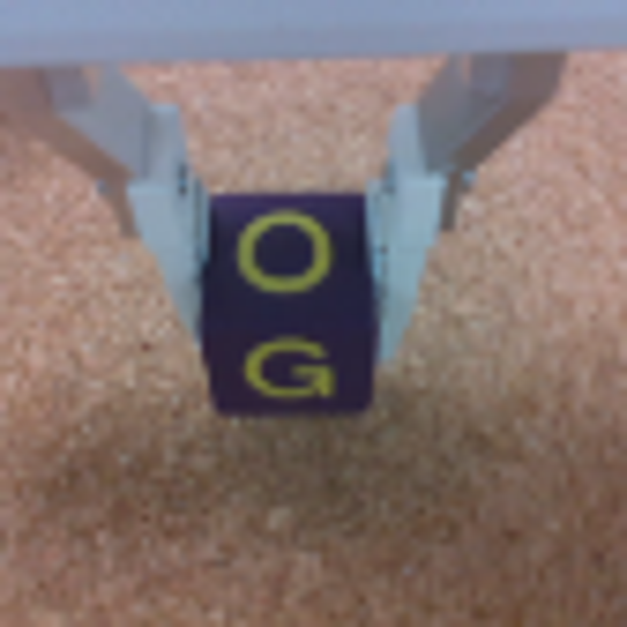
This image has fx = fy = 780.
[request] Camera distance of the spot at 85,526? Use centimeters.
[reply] It's roughly 19 centimeters from the lens.
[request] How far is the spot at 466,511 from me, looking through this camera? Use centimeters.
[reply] Somewhere near 19 centimeters.
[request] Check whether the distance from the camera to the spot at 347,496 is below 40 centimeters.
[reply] Yes.
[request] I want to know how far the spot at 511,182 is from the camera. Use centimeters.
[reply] It's roughly 26 centimeters from the lens.
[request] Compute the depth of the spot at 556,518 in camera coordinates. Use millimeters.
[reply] Its depth is about 194 millimeters.
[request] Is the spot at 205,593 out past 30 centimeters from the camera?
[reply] No.
